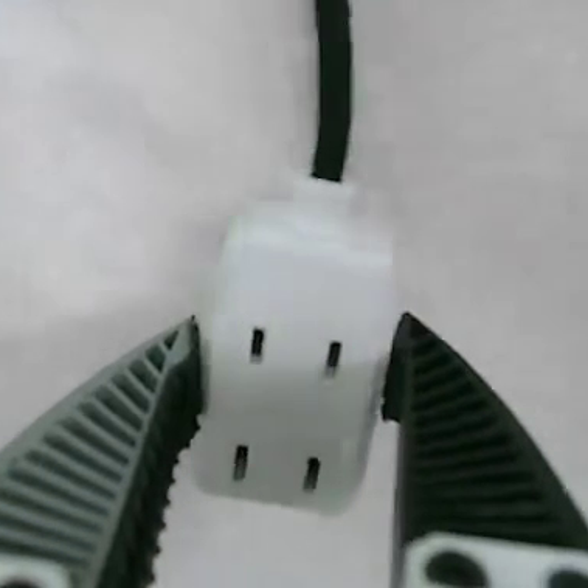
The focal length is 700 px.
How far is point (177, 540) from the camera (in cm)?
15.2
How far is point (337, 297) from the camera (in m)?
0.105
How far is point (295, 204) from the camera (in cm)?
11.4
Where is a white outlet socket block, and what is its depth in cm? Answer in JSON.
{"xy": [303, 280], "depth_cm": 10.5}
